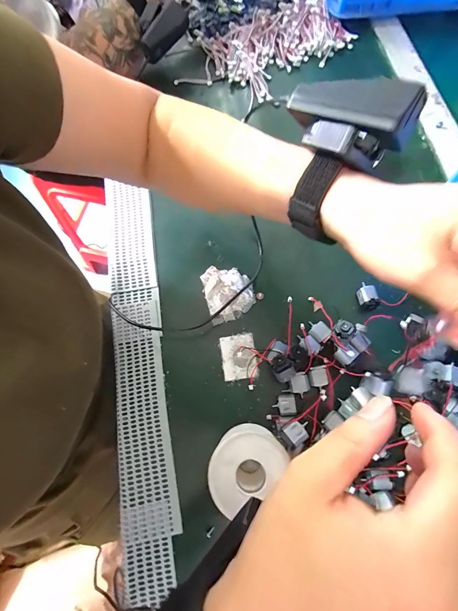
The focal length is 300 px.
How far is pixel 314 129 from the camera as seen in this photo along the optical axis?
0.180 meters

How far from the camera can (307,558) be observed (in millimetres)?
105

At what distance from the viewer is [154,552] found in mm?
266

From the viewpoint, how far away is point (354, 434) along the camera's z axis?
13.3cm

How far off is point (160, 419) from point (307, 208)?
241 millimetres

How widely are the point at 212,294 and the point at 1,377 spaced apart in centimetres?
20.6

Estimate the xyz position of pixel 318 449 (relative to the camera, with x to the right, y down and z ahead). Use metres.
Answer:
(0.040, 0.064, 0.133)

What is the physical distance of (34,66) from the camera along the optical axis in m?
0.183

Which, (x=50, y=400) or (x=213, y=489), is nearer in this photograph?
(x=50, y=400)

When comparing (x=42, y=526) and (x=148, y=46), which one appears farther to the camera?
(x=148, y=46)

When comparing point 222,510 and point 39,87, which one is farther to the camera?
point 222,510

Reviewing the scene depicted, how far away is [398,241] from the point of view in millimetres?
154

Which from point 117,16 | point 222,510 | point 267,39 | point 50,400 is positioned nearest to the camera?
point 50,400

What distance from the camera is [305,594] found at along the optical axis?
0.340ft

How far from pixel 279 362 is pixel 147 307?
0.160 meters

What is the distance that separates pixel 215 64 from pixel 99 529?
0.670 metres

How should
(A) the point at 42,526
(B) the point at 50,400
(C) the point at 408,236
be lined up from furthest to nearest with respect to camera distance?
(A) the point at 42,526 → (B) the point at 50,400 → (C) the point at 408,236

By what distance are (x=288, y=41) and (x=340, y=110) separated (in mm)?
399

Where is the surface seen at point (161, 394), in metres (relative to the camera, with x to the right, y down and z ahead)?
(-0.069, 0.092, 0.309)

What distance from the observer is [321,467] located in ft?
0.416

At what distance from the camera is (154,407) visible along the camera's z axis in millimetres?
304

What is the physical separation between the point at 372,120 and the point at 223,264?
21.8 cm

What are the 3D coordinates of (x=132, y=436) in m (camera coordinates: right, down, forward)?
(-0.096, 0.130, 0.296)
